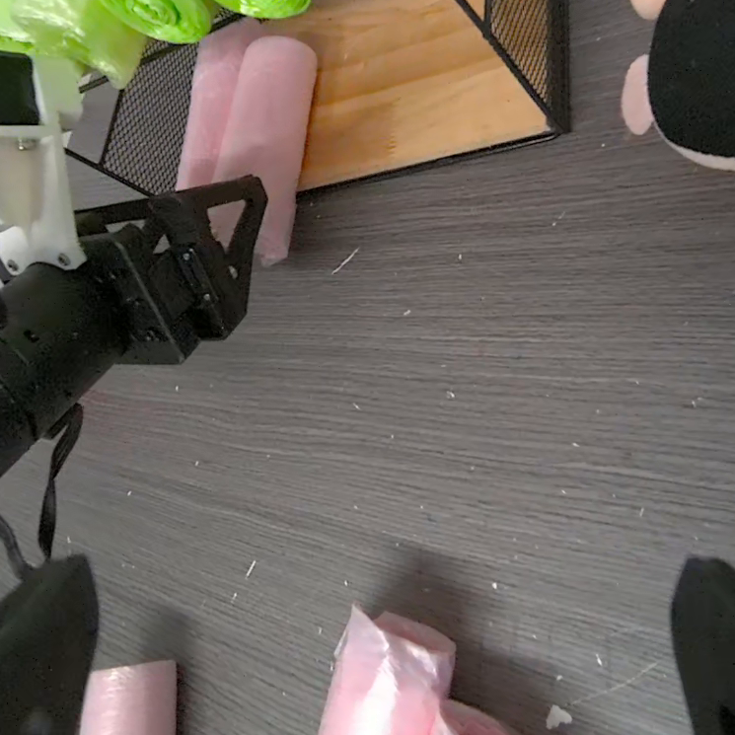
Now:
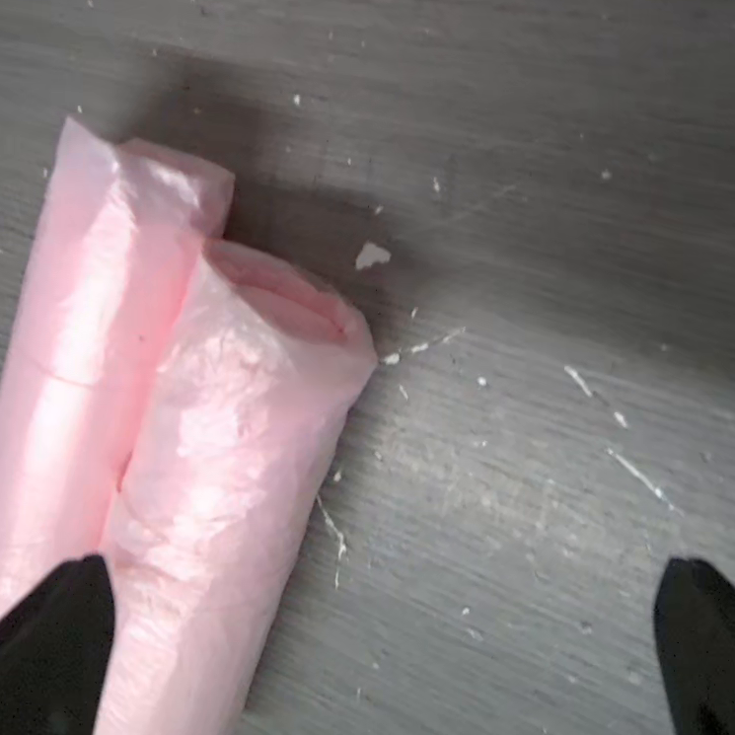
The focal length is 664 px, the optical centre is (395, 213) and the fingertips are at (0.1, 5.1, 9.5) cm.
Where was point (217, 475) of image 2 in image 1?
out of view
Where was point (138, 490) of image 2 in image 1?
out of view
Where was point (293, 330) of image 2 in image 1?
out of view
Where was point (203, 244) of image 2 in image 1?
[439, 704]
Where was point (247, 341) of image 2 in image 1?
out of view
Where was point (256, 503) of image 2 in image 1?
out of view
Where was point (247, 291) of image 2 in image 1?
out of view
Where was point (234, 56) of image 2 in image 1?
[451, 551]
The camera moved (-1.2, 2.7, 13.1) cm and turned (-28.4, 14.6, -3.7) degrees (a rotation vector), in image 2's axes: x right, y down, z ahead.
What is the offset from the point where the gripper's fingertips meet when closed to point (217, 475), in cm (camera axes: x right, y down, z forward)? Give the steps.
Match in image 1: out of view, so can't triangulate
Estimated depth ≈ 15.9 cm
Right of the camera ≈ -4.2 cm
Down from the camera ≈ 5.8 cm
From the fingertips = (right, down, depth) − fingertips = (-4.2, 5.8, 15.9) − (0.1, 5.1, 9.5) = (-4.3, 0.7, 6.4) cm
If I closed now, would that point be between the fingertips? no
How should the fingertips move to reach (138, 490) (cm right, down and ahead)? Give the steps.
Match in image 1: out of view, so can't triangulate
Estimated depth ≈ 17.2 cm
Right of the camera ≈ -6.6 cm
Down from the camera ≈ 6.7 cm
From the fingertips = (right, down, depth) − fingertips = (-6.6, 6.7, 17.2) − (0.1, 5.1, 9.5) = (-6.7, 1.6, 7.7) cm
If I closed now, would that point be between the fingertips? no
